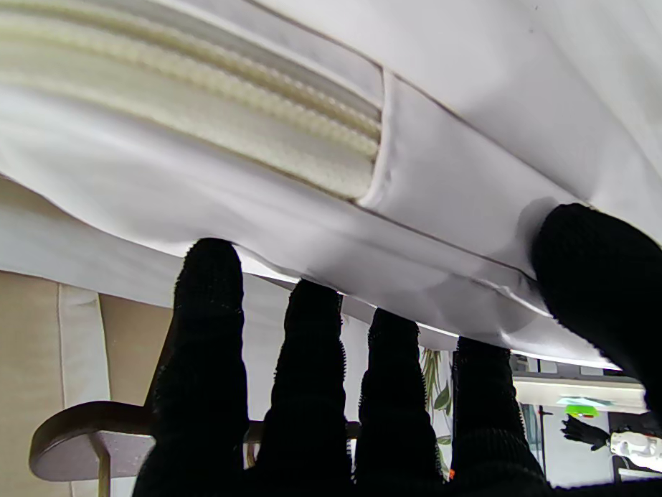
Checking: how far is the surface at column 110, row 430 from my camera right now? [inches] 7.6 inches
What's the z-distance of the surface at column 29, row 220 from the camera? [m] 0.349 metres
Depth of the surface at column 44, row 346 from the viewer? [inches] 13.3 inches
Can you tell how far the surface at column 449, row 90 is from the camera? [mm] 86 millimetres
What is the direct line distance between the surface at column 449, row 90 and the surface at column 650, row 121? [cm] 9.4 centimetres
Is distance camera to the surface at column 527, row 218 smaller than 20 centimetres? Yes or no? Yes
